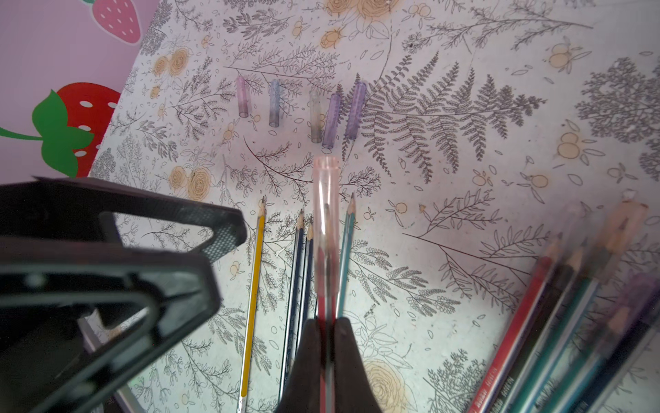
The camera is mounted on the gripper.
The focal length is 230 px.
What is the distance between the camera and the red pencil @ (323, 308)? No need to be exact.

4 inches

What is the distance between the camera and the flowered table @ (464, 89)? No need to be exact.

7 inches

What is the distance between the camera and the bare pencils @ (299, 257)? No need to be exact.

8 inches

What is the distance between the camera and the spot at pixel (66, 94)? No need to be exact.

14 inches

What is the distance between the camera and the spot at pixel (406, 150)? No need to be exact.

7 inches

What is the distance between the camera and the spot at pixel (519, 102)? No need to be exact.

6 inches

